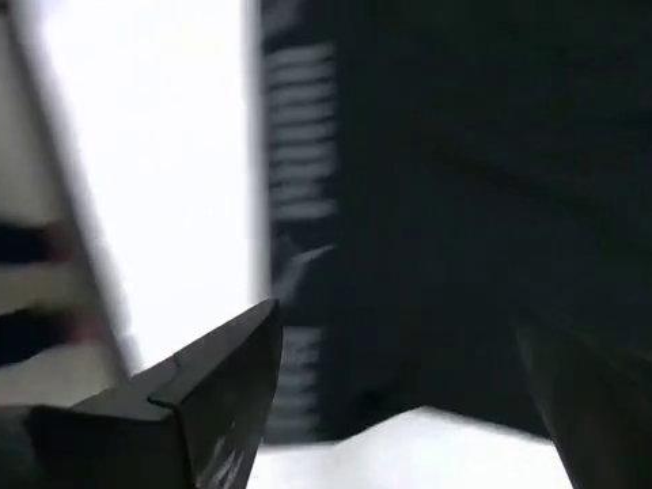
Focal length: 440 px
The distance between the lens and the spot at pixel (448, 79) is 17.5 centimeters.
Looking through the camera, the spot at pixel (626, 76) is about 15.8 centimeters away.
Depth-wise, of the spot at pixel (378, 256) and the spot at pixel (563, 444), the nearer is the spot at pixel (563, 444).
